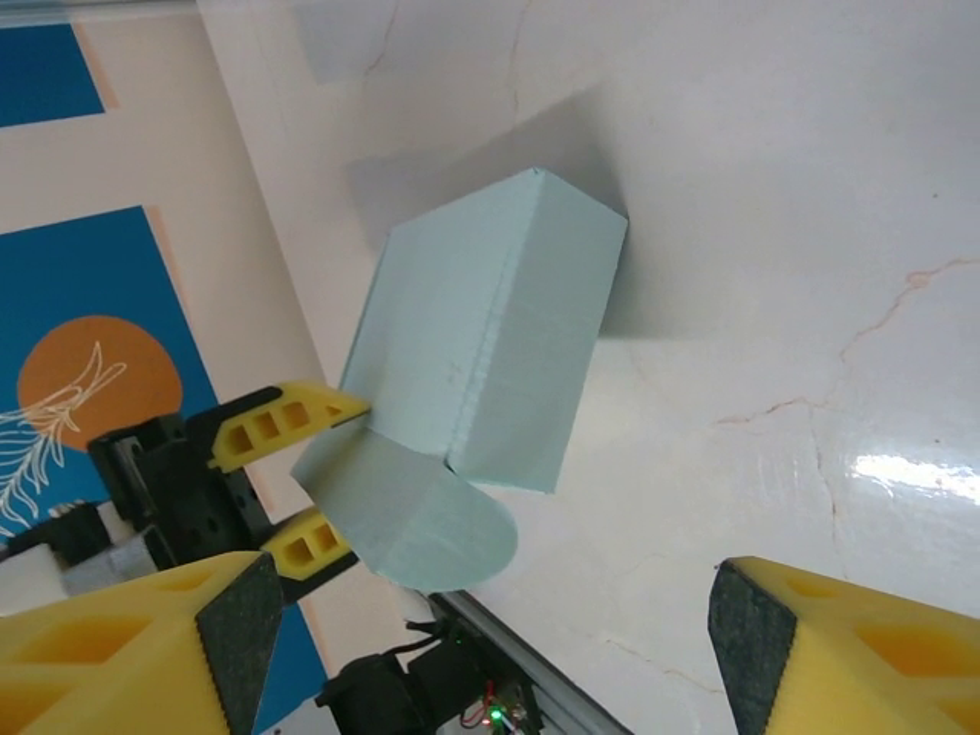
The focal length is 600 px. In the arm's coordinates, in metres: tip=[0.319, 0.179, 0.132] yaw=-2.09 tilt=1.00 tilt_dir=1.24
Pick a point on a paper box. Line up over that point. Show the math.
Paper box: at (490, 339)
Going straight down, the gripper lands at: (906, 350)
Offset right in the image ≈ -0.087 m
Offset up in the image ≈ -0.022 m
Image right, in the arm's axes = (cos(yaw), sin(yaw)) = (cos(-2.09), sin(-2.09)) = (-0.496, -0.868)
Image up, in the arm's axes = (-sin(yaw), cos(yaw)) = (0.868, -0.496)
Move = offset right · image right + offset up · image up = -0.087 · (-0.496, -0.868) + (-0.022) · (0.868, -0.496) = (0.024, 0.086) m
Target = tip + move = (0.319, 0.179) + (0.024, 0.086) = (0.343, 0.265) m
Distance to move = √(0.024² + 0.086²) = 0.089 m
Lined up already (within 0.02 m)? 0.089 ≥ 0.02, so no
